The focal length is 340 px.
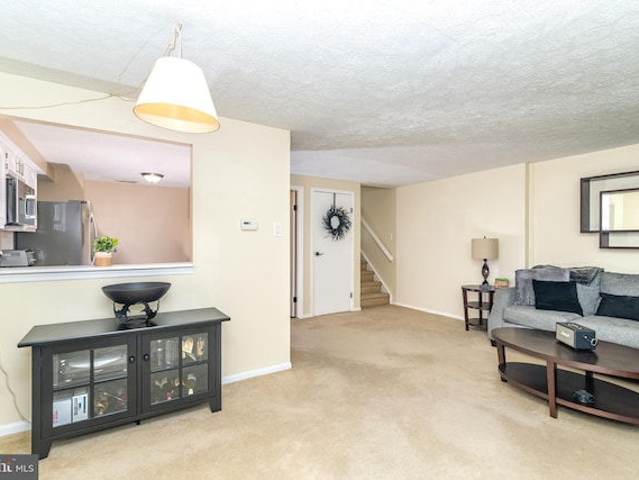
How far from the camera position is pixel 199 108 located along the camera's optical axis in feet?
4.32

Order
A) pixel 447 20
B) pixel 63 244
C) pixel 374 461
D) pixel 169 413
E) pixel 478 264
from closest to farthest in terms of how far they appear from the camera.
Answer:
pixel 447 20, pixel 374 461, pixel 169 413, pixel 63 244, pixel 478 264

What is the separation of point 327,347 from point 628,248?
10.9ft

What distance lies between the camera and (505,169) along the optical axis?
4.52 meters

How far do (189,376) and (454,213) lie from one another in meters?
4.36

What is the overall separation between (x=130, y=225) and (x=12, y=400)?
478 centimetres

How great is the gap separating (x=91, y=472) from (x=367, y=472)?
1398 mm

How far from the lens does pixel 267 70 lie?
76.7 inches

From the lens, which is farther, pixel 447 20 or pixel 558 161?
pixel 558 161

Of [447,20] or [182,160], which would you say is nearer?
[447,20]

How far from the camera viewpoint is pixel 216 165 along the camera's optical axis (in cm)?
273

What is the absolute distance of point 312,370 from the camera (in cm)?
306

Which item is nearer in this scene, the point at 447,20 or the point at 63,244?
the point at 447,20

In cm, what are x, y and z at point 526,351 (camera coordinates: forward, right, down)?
(237, 145, 78)

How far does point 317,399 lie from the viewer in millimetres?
2491

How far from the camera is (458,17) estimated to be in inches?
58.0

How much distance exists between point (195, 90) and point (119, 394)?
1.84m

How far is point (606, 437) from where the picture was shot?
200 centimetres

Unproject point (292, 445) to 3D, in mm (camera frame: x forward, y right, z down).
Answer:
(1934, -155, 1177)

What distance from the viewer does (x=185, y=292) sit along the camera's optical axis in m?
2.61

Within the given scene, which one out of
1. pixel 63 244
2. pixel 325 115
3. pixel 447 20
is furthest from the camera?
pixel 63 244

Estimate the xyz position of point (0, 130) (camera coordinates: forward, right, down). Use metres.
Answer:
(2.82, -2.66, -0.91)

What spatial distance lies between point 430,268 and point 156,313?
4.35 meters
